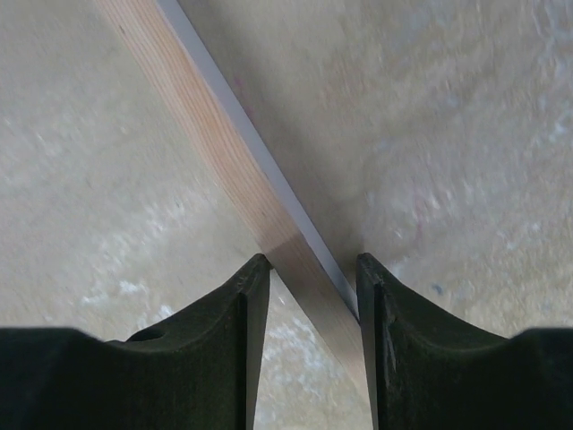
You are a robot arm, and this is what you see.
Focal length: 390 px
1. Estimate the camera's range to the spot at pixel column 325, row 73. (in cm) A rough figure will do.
Approximately 13 cm.
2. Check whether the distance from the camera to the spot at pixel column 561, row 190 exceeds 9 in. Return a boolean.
False
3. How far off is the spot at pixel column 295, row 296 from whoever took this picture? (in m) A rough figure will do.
Approximately 0.15 m.
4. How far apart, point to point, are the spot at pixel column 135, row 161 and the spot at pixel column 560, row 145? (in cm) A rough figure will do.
Close to 15 cm.
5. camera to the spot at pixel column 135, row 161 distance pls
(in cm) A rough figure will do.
14 cm from the camera.
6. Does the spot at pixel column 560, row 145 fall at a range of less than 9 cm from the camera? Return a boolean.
False
